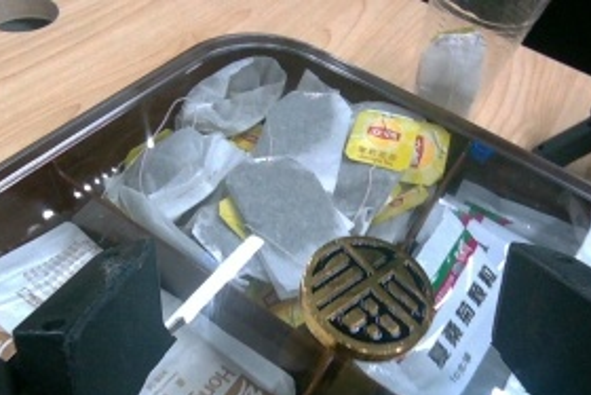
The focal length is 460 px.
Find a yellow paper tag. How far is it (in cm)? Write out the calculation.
Location: (385, 132)
Endpoints: (351, 132), (413, 146)
Span in pixels = sqrt((413 - 351)^2 + (146 - 132)^2) = 64 px
True span ≈ 2.8 cm
Depth = focal length * true span / span in pixels = 460 * 2.8 / 64 = 20.1 cm
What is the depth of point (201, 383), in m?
0.153
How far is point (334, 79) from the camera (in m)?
0.219
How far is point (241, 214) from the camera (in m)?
0.166
